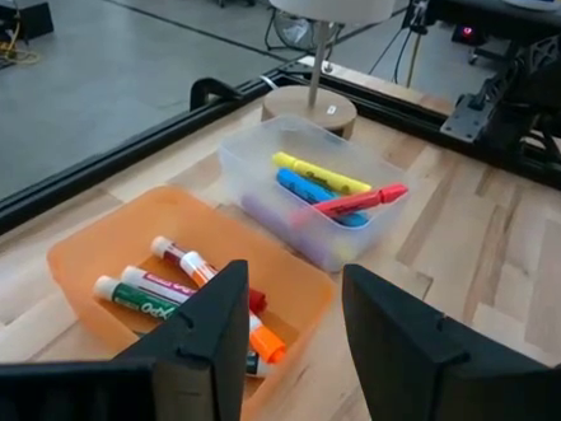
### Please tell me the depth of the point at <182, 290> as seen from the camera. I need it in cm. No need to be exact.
Approximately 34 centimetres

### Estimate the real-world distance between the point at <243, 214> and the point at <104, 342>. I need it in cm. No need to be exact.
Approximately 20 centimetres

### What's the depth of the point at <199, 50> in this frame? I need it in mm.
Approximately 3127 millimetres

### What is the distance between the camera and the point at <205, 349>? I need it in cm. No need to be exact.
Approximately 6 centimetres

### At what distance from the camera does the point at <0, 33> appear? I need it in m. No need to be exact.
Approximately 2.69 metres

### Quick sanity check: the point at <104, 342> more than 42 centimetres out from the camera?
No

